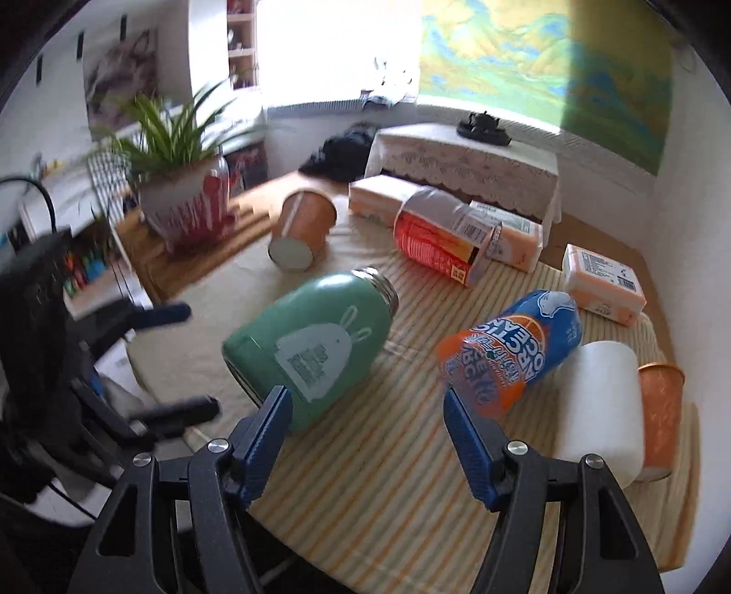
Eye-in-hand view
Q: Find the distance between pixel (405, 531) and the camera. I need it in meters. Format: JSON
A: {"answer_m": 0.139}
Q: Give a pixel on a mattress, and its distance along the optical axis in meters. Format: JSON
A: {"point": null, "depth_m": null}
